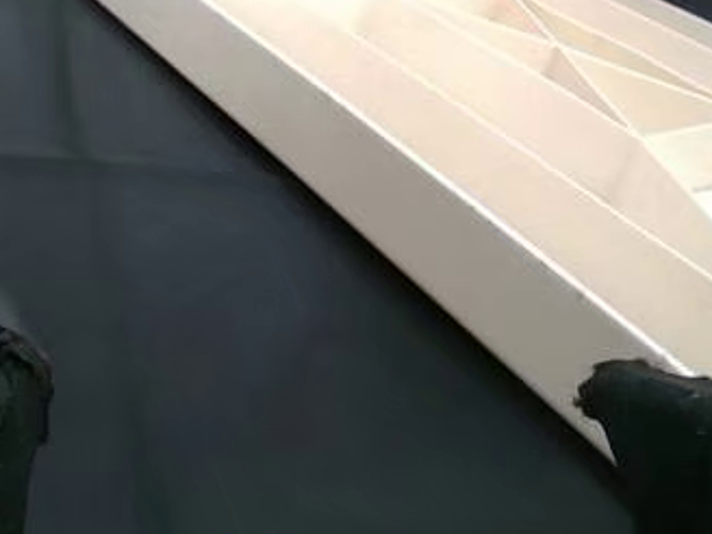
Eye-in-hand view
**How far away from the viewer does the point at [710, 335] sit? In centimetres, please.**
About 23 cm from the camera.

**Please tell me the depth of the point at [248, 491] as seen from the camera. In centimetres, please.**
Looks like 21 cm.

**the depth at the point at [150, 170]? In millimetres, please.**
Roughly 311 mm from the viewpoint.

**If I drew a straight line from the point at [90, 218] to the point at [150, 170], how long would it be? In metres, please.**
Straight line: 0.04 m.

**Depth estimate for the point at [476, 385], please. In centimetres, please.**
26 cm.

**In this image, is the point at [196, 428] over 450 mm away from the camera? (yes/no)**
no

